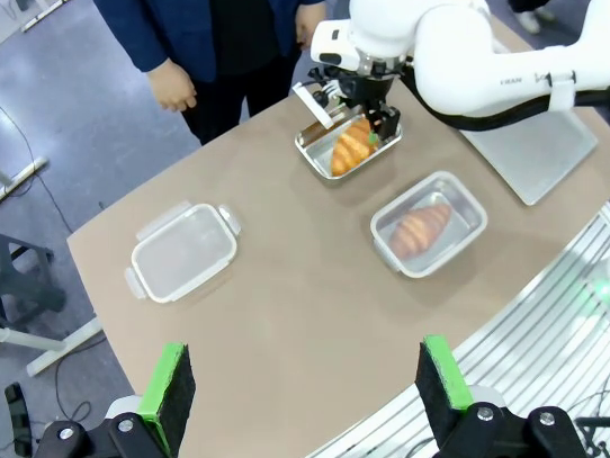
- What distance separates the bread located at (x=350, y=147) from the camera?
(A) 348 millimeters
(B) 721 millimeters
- (B)
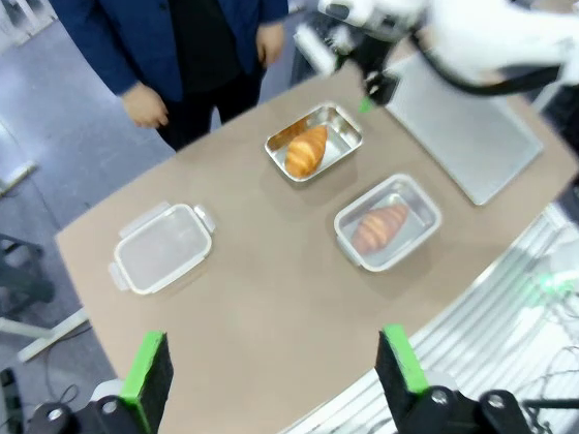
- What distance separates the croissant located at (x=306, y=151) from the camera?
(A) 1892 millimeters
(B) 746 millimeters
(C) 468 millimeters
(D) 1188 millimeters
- (B)
